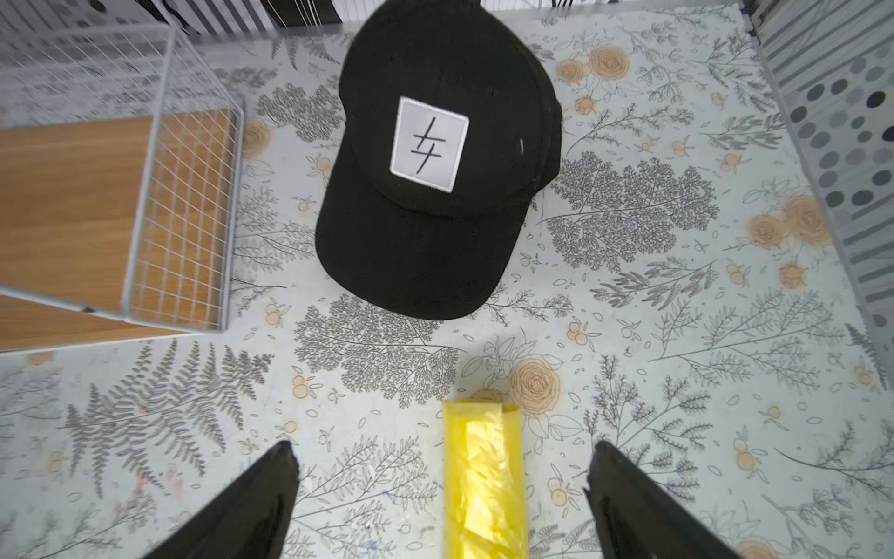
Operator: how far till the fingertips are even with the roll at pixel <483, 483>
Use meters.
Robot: 0.049m
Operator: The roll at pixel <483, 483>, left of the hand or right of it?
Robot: Right
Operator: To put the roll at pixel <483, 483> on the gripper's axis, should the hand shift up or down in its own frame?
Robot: Down
